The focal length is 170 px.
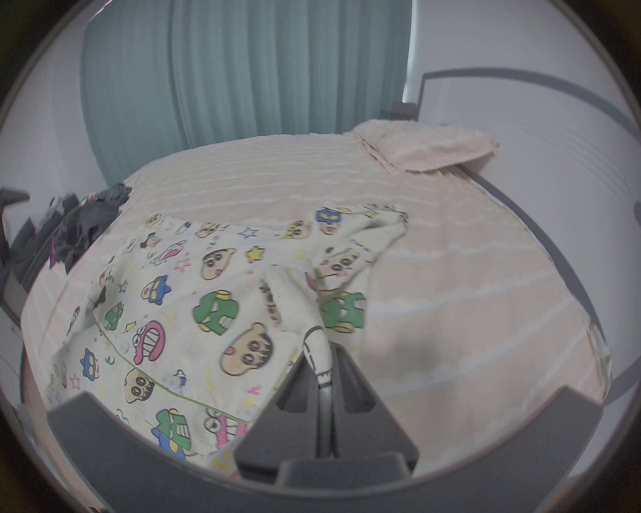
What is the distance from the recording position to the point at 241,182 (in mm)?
390

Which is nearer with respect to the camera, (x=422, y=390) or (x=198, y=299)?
(x=422, y=390)

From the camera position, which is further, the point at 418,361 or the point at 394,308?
the point at 394,308

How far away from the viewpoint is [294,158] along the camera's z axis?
1.700 feet

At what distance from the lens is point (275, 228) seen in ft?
0.818

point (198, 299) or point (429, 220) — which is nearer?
point (198, 299)

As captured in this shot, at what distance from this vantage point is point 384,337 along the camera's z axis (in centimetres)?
13.6

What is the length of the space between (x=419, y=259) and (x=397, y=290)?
70mm

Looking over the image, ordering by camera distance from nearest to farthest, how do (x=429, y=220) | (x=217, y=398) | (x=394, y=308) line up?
1. (x=217, y=398)
2. (x=394, y=308)
3. (x=429, y=220)

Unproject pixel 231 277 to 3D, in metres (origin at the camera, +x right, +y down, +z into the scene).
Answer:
(-0.102, 0.023, 0.187)

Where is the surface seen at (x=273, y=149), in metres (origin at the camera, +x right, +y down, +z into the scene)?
(-0.191, -0.440, 0.630)

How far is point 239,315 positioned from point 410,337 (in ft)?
0.528

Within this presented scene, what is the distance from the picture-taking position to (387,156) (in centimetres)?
46.7

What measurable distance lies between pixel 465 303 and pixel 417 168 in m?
0.437

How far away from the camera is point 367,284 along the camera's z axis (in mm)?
180

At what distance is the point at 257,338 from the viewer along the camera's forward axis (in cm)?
13.6

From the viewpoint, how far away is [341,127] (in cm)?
115.4

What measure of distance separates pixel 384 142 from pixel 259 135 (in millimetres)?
1100

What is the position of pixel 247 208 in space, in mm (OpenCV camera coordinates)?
(-134, -89, 300)

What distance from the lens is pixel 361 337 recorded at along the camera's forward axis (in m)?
0.137

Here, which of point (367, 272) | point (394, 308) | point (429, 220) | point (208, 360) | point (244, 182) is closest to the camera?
point (208, 360)

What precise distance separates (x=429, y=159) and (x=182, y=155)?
132.8 cm

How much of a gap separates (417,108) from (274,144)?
887mm
